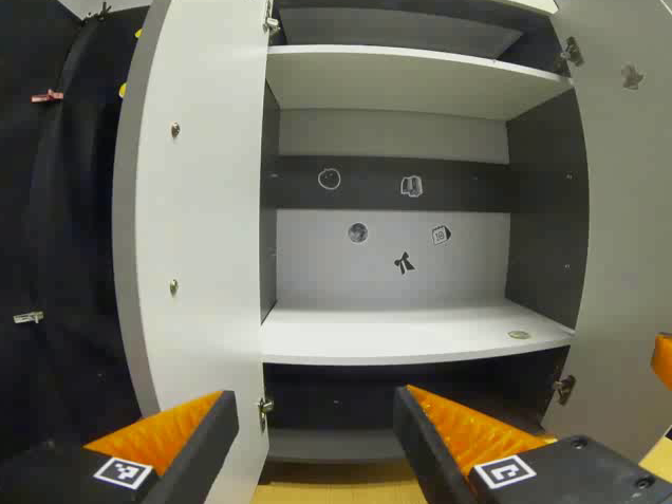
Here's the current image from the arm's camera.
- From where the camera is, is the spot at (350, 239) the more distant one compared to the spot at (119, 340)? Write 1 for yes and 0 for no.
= 0
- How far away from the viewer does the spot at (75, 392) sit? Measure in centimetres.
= 70.4
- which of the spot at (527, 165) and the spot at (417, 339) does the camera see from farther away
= spot at (527, 165)
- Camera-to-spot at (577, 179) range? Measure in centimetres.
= 43.0
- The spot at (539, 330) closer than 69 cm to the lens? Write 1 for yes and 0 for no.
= 1
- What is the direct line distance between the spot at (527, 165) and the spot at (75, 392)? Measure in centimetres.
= 135.9
